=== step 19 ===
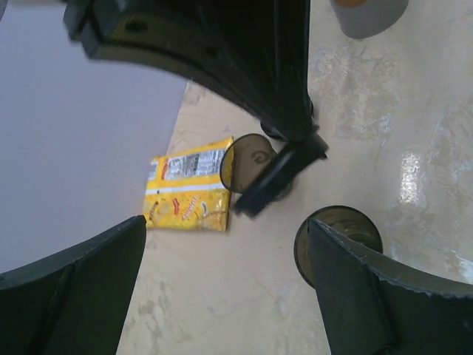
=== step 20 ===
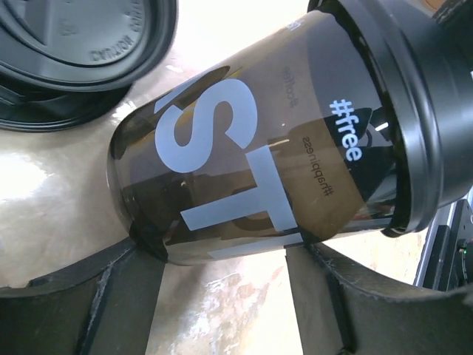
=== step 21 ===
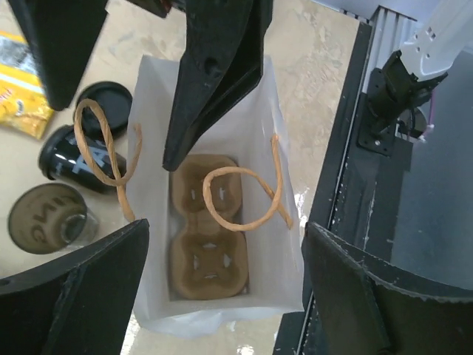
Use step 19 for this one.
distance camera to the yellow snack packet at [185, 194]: 54.9 cm.
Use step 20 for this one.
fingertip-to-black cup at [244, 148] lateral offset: 0.9 cm right.
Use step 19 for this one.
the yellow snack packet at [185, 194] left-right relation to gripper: Left.
